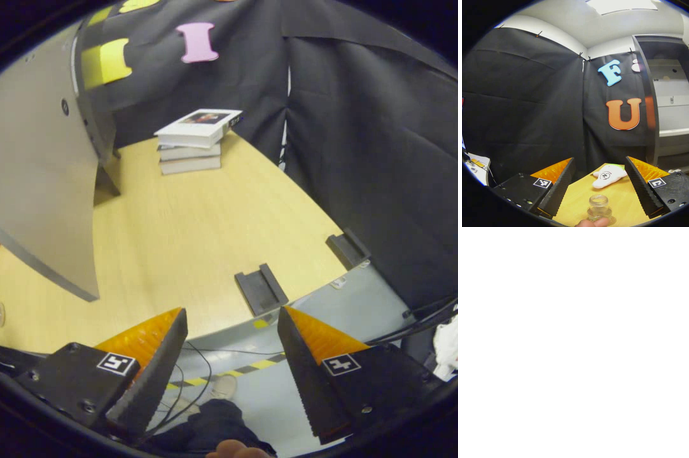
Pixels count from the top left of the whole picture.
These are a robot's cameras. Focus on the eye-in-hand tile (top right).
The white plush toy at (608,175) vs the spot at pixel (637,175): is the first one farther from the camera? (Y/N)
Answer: Y
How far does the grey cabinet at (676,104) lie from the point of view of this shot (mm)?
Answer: around 378 mm
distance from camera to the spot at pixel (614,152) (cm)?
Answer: around 79.6 cm
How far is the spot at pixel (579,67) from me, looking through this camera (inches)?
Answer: around 44.6 in
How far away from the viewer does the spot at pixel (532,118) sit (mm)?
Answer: around 742 mm
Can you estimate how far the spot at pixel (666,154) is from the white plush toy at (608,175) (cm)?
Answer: around 39.0 cm
